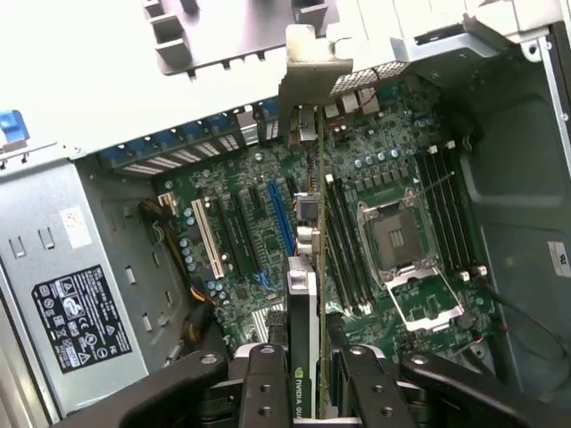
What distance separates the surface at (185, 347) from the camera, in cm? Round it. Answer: 31 cm
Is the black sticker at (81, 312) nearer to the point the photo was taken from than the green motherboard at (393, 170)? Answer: yes
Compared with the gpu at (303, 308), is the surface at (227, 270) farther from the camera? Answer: yes
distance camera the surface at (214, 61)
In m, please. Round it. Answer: 0.39 m
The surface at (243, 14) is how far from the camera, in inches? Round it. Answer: 15 in
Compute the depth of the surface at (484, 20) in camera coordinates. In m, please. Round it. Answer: 0.24 m
